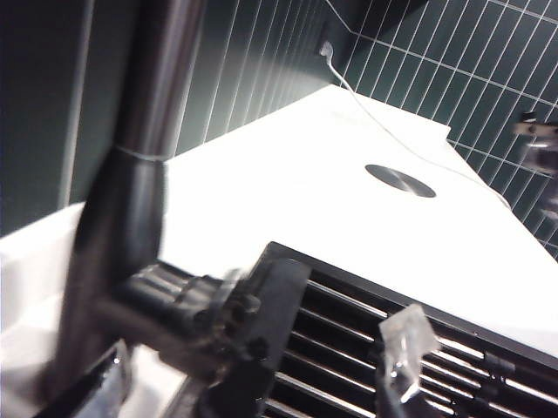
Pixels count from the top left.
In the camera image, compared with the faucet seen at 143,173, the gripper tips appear lower.
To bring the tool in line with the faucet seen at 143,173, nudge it left.
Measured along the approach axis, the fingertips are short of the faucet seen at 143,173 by 8.5 cm.
